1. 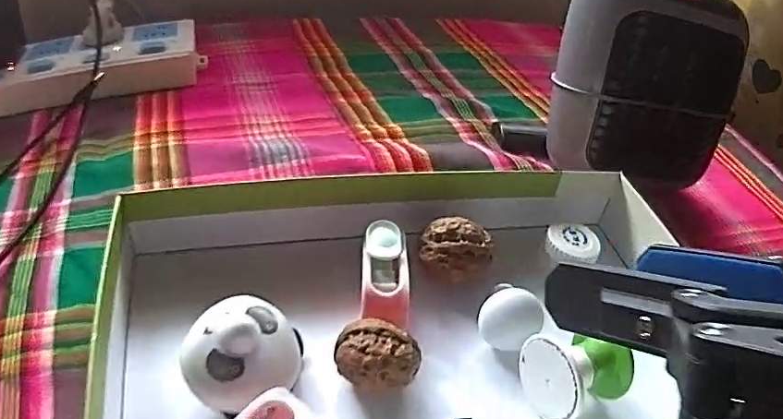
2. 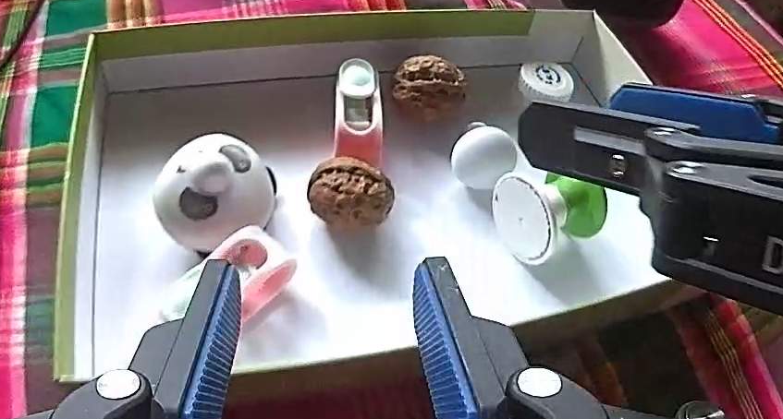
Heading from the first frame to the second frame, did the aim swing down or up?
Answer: down
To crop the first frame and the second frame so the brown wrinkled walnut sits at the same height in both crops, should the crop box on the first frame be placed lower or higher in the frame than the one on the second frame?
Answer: lower
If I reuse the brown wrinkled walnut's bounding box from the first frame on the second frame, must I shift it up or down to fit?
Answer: up
